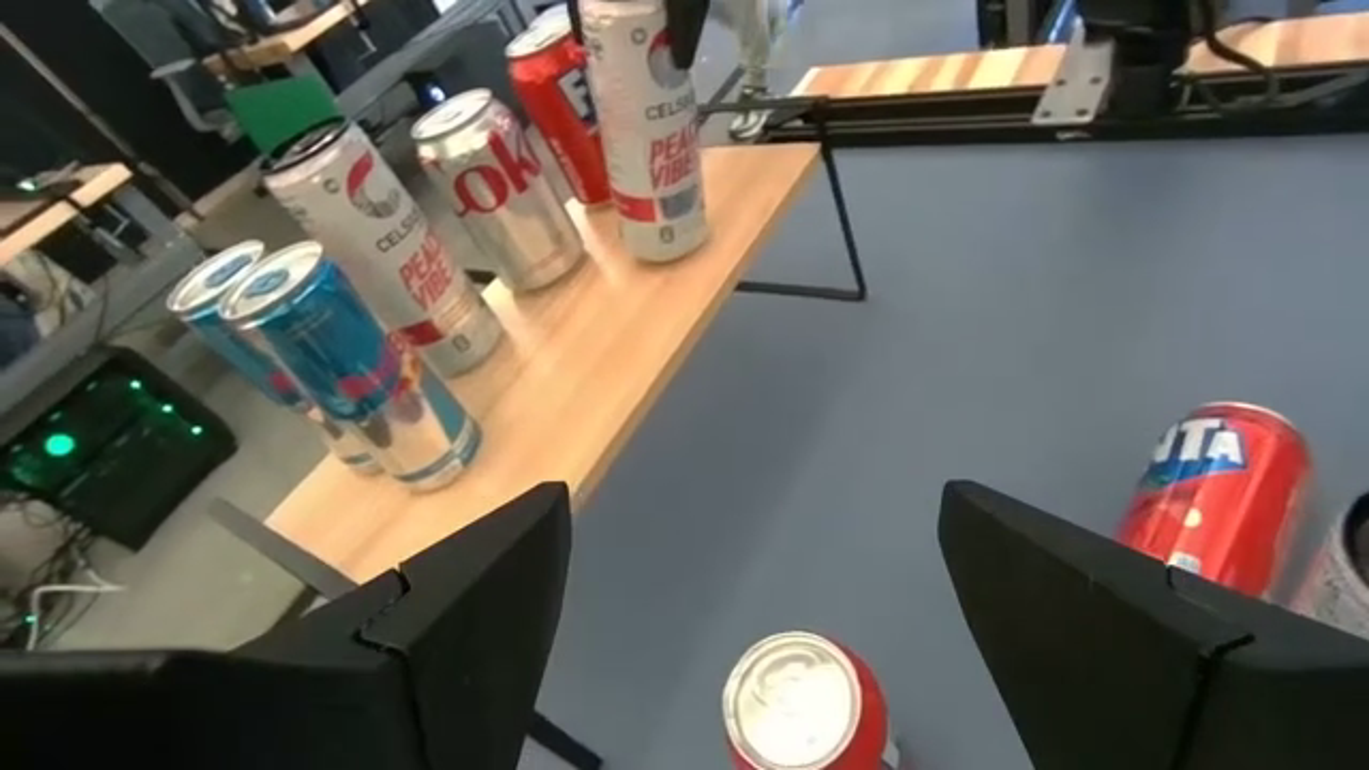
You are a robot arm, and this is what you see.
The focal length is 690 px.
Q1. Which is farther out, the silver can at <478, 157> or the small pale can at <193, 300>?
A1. silver can

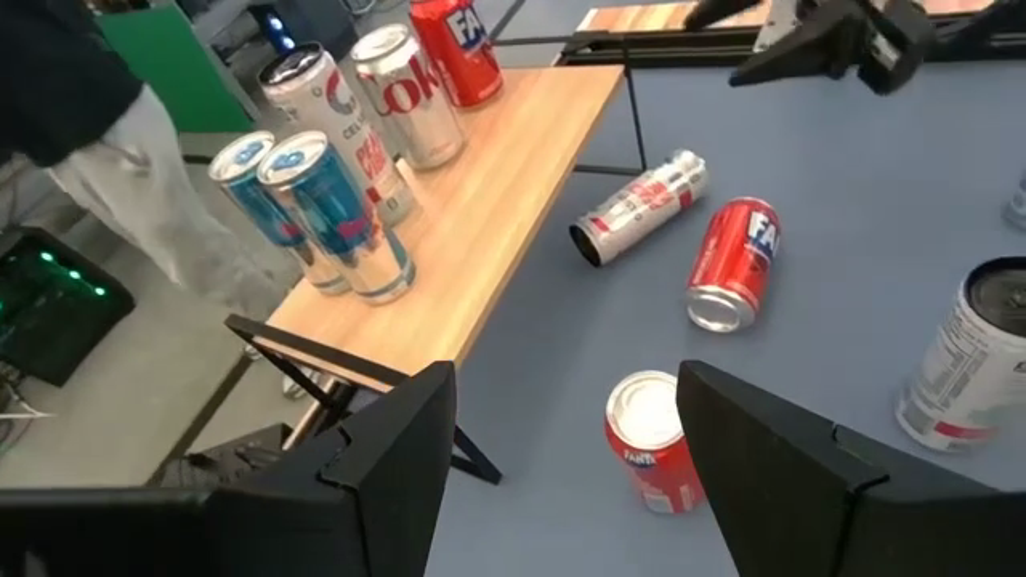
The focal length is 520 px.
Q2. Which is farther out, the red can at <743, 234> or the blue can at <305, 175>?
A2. red can

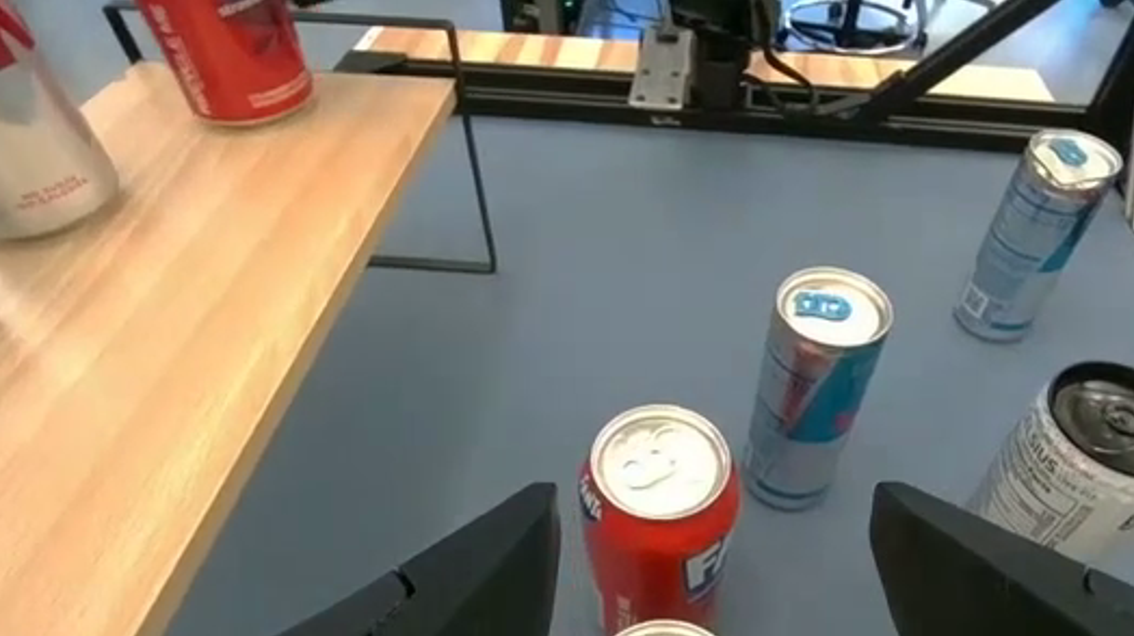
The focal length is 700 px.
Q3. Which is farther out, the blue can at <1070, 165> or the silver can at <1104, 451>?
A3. blue can

